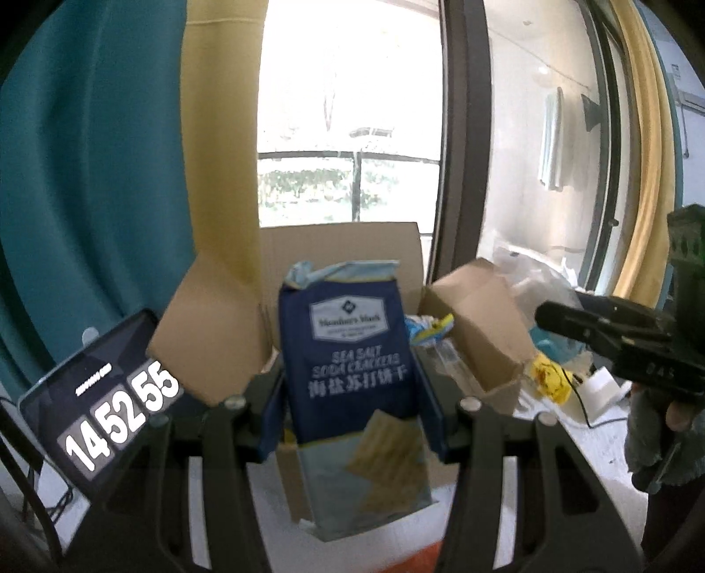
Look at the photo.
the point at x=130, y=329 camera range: 0.24 metres
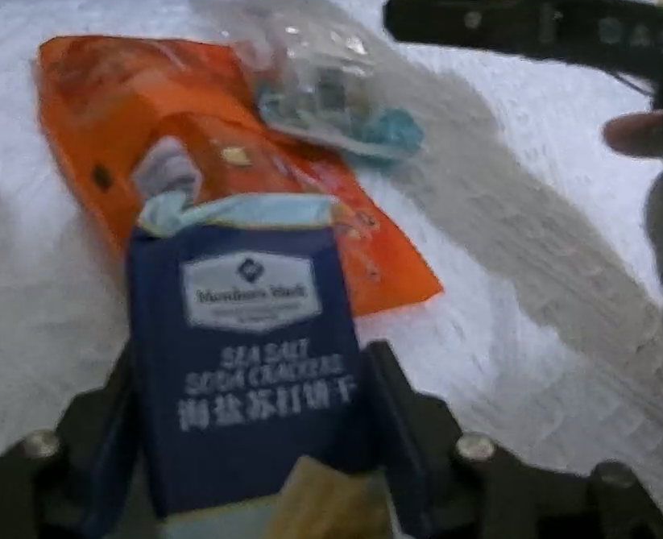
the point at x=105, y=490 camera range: 0.07 metres
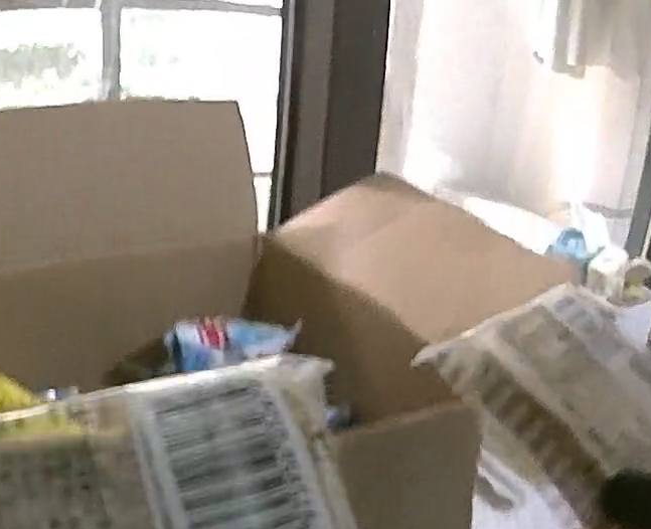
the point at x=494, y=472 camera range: 0.43 metres
